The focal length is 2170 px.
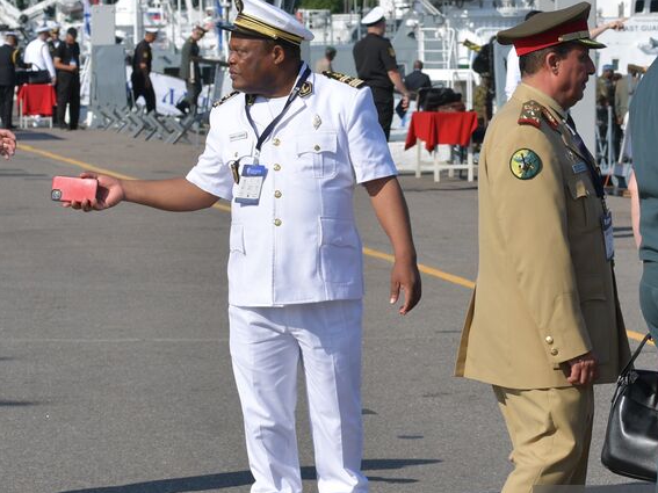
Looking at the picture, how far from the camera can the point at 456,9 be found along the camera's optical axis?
48034 mm

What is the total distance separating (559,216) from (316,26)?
69.9m

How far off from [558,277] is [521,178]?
0.99ft

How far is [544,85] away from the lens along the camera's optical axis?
630 centimetres

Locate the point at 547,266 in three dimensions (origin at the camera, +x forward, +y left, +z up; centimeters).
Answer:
(609, -61, -6)

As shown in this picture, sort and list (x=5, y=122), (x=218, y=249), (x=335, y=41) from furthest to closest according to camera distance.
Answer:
(x=335, y=41), (x=5, y=122), (x=218, y=249)

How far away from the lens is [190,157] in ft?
103

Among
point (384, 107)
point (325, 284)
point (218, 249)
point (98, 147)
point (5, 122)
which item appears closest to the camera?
point (325, 284)

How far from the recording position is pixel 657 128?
564cm

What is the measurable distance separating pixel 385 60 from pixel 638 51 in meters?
19.5

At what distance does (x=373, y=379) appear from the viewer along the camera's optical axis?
11340 mm

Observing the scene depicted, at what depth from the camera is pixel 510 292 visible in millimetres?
6193

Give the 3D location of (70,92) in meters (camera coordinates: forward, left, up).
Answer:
(40.97, 4.84, 2.90)

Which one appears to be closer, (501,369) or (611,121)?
(501,369)

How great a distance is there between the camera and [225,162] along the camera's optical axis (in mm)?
7516

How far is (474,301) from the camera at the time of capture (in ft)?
20.8

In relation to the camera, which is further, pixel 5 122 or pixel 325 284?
pixel 5 122

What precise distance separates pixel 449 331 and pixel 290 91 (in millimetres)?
6001

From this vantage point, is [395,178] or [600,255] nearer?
[600,255]

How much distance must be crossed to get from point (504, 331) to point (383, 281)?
9.64m

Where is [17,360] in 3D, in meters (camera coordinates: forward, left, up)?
(12.15, 1.71, -0.63)

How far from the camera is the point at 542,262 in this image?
20.0ft

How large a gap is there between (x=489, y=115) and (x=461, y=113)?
0.38 metres
